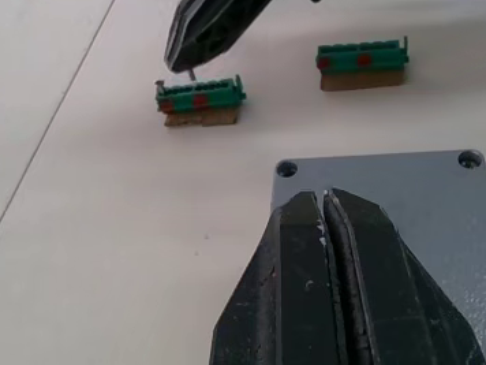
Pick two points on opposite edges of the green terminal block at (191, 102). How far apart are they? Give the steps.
Actual size ≈ 4.8 cm
Endpoints: (157, 105), (245, 99)
Apparent size = √((245 - 157)² + (105 - 99)²) = 88 px
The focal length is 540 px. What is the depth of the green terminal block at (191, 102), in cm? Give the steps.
Distance from the camera = focal length × actual size / apparent size = 540 × 4.8 / 88 = 29.5 cm
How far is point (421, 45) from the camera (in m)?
0.307
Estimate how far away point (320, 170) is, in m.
0.182
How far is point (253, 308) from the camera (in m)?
0.067
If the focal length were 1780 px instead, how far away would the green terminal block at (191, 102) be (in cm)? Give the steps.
Distance from the camera = focal length × actual size / apparent size = 1780 × 4.8 / 88 = 97.1 cm
